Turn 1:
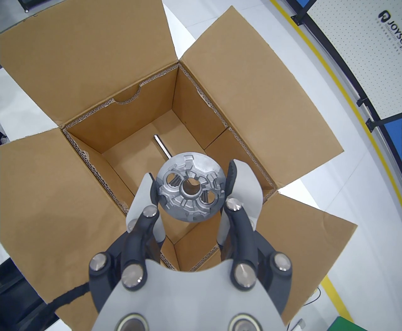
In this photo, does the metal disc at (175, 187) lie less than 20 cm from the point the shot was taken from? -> Yes.
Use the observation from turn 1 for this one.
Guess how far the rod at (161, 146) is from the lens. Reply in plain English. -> Its depth is about 38.9 cm.
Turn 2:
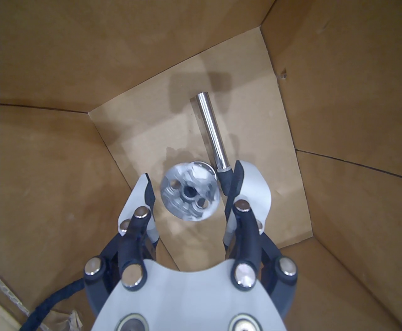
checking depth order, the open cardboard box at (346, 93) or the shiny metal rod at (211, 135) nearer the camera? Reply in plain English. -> That would be the open cardboard box.
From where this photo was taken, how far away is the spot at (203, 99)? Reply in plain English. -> Somewhere near 16.1 cm.
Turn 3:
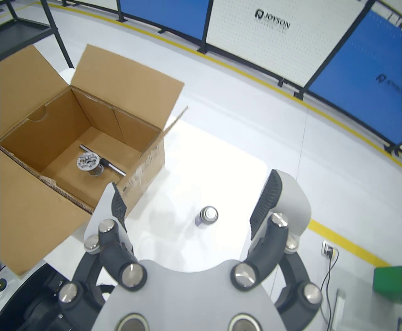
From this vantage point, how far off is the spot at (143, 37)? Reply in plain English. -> Around 202.6 cm.
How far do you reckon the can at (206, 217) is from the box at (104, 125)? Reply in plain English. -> I get 42.0 cm.
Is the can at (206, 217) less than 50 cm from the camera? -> Yes.
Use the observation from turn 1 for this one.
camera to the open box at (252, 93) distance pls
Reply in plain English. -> Around 25.1 cm.
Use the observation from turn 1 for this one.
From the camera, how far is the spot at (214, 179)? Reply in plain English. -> Depth: 11.6 cm.
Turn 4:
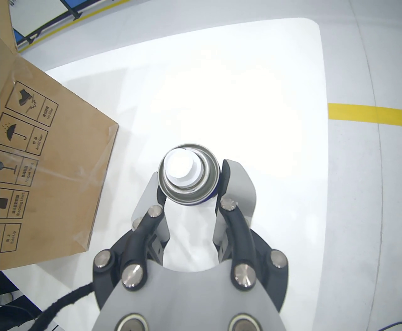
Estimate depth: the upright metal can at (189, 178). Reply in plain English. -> I'd estimate 9.4 cm.
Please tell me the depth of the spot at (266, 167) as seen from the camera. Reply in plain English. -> 18.8 cm or so.
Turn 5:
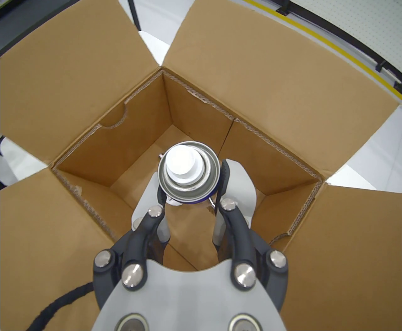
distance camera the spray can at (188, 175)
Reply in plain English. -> Looks like 9.5 cm.
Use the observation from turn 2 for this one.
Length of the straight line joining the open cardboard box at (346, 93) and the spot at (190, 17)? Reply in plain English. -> It's about 11.4 cm.
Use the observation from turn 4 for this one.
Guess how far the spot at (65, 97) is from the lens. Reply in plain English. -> Approximately 18.6 cm.
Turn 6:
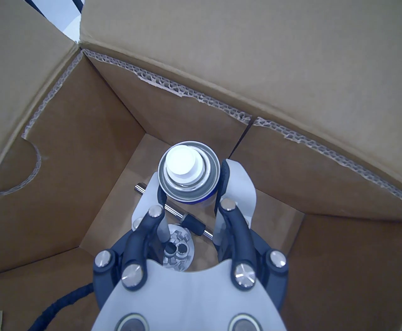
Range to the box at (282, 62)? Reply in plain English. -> Depth: 7.7 cm.
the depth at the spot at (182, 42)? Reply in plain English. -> 9.0 cm from the camera.
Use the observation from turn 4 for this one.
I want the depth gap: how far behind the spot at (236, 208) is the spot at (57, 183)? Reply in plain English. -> About 11.0 cm further away.
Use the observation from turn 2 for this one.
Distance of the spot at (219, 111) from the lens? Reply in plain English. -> About 17.9 cm from the camera.
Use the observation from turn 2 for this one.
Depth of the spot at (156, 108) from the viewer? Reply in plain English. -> I'd estimate 18.0 cm.
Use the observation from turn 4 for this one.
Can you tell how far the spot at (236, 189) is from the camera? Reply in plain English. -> Estimated at 9.6 cm.
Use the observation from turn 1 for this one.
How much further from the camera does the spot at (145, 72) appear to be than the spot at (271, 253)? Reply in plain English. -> The gap is 18.0 cm.
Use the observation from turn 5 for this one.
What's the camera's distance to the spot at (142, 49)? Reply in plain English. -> I'd estimate 22.2 cm.
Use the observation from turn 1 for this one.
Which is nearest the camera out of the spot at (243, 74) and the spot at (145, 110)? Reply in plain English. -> It's the spot at (243, 74).
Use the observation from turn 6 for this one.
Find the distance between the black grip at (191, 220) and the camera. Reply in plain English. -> The camera is 20.7 cm from the black grip at (191, 220).
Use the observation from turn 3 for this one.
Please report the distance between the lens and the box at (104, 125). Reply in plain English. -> 47.6 cm from the camera.
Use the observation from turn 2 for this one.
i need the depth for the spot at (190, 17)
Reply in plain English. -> 9.2 cm or so.
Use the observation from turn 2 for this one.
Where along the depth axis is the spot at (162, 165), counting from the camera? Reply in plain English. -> 20.0 cm from the camera.
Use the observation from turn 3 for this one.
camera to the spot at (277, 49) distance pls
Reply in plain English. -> Depth: 164.6 cm.
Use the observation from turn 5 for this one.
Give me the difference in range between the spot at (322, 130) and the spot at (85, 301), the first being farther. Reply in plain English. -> The spot at (322, 130) sits 4.1 cm further back.
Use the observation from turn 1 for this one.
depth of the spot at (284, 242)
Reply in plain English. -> Looks like 21.0 cm.
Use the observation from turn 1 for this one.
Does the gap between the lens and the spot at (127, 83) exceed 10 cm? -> Yes.
